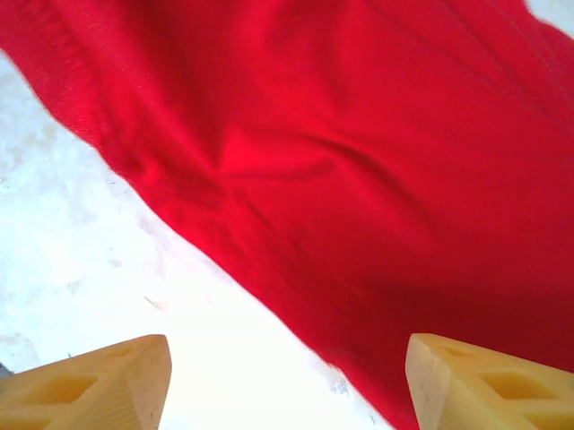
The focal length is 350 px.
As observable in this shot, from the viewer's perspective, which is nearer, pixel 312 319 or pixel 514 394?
pixel 514 394

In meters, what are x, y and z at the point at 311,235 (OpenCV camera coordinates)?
(0.013, 0.009, 0.185)

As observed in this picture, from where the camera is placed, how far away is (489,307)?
0.522 ft

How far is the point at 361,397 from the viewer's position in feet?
0.563

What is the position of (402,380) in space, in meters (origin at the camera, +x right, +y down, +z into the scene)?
(0.053, 0.075, 0.162)

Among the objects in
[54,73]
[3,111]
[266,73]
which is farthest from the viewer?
[3,111]

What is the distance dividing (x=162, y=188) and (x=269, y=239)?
0.233 feet

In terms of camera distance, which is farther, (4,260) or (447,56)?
(4,260)

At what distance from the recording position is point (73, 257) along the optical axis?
22.1cm

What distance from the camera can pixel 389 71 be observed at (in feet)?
0.570

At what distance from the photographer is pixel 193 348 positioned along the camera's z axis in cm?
19.3

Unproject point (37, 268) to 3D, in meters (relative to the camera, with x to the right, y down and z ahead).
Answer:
(-0.161, 0.032, 0.224)

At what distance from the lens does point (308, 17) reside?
181 mm

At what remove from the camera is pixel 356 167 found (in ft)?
0.580

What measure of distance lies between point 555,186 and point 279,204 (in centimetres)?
12.9

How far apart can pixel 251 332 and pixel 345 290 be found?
0.182 ft

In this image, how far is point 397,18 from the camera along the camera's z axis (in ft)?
0.564

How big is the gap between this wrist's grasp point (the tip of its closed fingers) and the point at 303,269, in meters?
0.092

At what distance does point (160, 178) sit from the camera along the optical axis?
0.206 m

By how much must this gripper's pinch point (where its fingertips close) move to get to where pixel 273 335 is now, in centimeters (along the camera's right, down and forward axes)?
(-0.8, 2.6, 9.2)

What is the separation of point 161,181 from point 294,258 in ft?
0.296

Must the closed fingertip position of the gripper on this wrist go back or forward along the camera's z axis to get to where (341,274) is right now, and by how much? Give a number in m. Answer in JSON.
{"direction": "forward", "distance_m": 0.087}

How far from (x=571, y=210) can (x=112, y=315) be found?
0.797 ft

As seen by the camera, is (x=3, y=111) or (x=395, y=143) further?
(x=3, y=111)

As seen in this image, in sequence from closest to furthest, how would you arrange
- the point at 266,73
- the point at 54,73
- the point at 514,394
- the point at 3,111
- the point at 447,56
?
the point at 514,394
the point at 447,56
the point at 266,73
the point at 54,73
the point at 3,111

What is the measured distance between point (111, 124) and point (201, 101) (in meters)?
0.061

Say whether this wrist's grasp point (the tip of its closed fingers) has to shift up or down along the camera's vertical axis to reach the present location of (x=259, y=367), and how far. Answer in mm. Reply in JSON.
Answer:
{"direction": "down", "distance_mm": 43}
